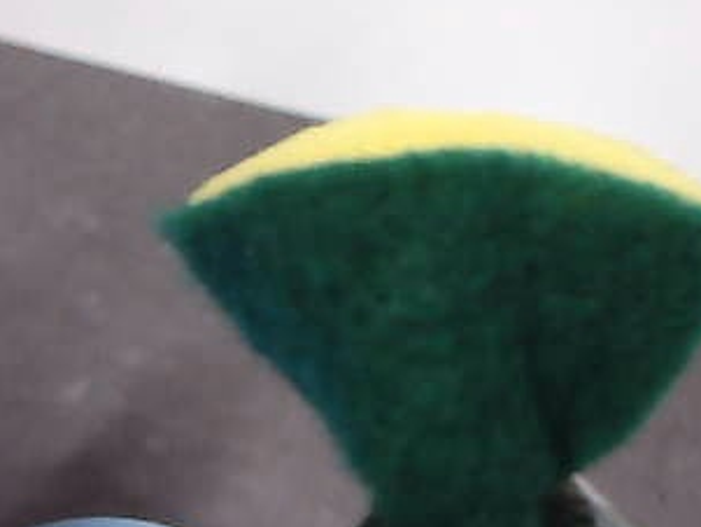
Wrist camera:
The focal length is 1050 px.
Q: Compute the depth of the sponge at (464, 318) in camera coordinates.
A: 0.093 m.
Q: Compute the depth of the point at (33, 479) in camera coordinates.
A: 0.588 m.
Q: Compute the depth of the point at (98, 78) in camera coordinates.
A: 0.927 m.
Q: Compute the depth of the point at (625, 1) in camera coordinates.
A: 0.703 m.
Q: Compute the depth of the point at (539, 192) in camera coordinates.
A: 0.092 m.
